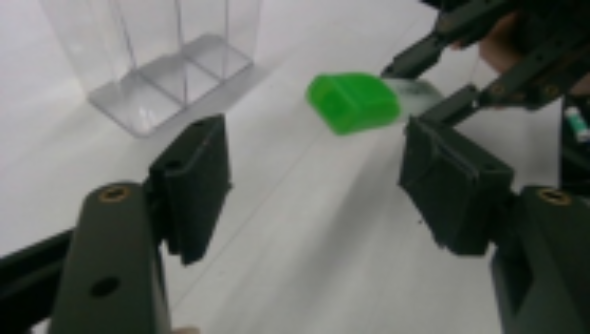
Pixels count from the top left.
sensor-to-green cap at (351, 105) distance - 113 millimetres.
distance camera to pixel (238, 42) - 238 millimetres.
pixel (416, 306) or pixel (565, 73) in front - Pixel (565, 73).
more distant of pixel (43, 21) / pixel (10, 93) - Pixel (43, 21).
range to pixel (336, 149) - 240 millimetres.
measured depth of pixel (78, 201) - 176 millimetres.
